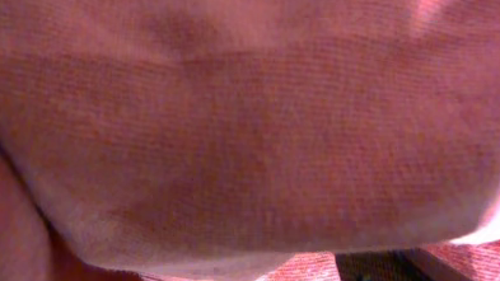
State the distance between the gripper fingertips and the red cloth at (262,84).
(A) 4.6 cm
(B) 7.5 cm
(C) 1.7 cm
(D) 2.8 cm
A
